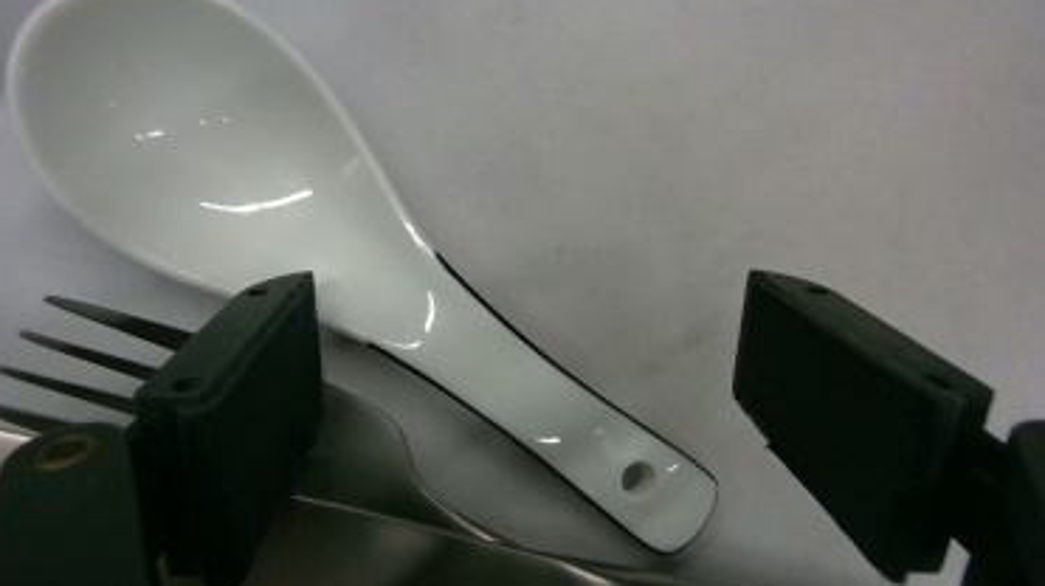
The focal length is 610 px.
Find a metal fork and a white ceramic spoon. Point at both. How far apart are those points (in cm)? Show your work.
Metal fork: at (97, 350), depth ≈ 10.4 cm
White ceramic spoon: at (195, 156), depth ≈ 10.0 cm
Difference in the image plane ≈ 3.8 cm
Depth difference = 10.4 − 10.0 = 0.4 cm
Distance = √(difference in the image plane² + depth difference²) = √(3.8² + 0.4²) = 3.8 cm
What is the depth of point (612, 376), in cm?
11.5
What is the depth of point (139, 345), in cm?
10.5
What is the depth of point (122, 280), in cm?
10.6
